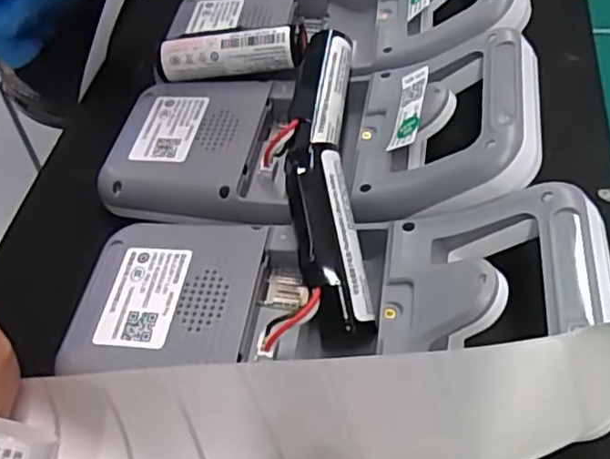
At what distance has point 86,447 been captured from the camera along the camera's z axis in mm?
205

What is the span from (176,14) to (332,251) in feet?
0.631

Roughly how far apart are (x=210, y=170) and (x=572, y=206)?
132 mm

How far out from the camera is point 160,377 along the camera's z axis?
18.3cm

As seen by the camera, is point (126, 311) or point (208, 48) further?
point (208, 48)

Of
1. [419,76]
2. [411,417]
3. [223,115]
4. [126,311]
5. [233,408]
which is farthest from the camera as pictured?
[223,115]

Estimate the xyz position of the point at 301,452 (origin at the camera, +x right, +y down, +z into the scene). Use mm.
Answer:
(-1, 60, 172)

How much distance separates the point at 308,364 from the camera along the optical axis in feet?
0.515

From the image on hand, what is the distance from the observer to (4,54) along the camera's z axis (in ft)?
2.223

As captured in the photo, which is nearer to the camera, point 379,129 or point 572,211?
point 572,211

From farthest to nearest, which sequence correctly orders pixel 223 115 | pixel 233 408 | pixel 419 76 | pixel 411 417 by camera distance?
pixel 223 115, pixel 419 76, pixel 233 408, pixel 411 417

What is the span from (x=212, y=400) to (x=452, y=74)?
155 mm

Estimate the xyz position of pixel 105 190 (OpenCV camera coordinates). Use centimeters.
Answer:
(-8.2, -1.6, 25.9)

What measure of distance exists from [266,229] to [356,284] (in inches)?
1.72

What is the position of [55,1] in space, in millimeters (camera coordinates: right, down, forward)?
(-245, -224, 616)

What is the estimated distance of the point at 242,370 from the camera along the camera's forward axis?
168 millimetres

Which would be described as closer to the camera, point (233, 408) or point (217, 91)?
point (233, 408)

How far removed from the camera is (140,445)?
0.644 feet

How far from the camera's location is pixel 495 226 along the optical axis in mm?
201

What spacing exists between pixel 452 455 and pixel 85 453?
119 mm

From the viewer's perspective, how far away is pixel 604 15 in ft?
1.148

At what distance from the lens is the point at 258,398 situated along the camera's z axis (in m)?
0.171

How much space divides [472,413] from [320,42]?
0.568 feet
